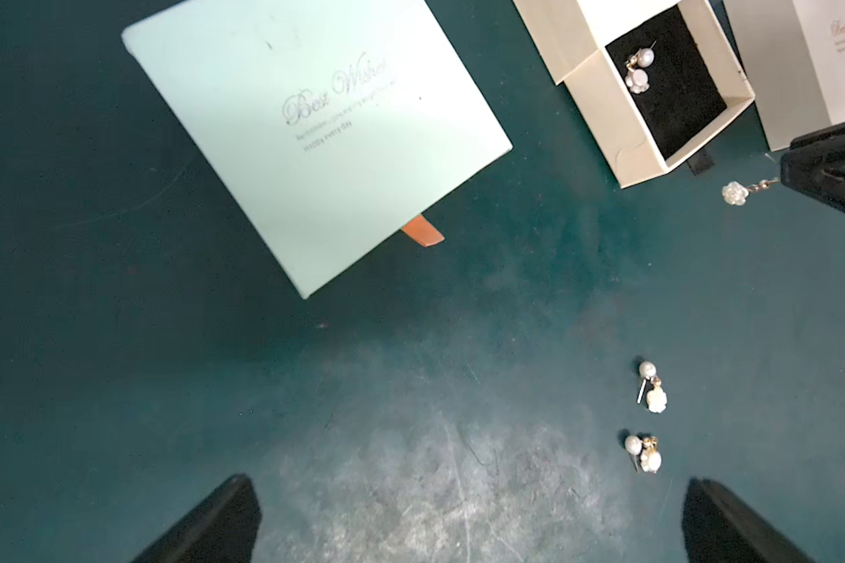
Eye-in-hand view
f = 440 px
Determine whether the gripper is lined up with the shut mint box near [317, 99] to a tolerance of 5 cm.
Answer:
No
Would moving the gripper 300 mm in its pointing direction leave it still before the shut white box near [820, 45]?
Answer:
No
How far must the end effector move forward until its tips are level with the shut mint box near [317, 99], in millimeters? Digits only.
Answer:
85
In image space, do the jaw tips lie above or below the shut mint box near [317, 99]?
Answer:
Below
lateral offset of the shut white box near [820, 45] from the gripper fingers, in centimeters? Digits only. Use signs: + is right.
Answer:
+18.8
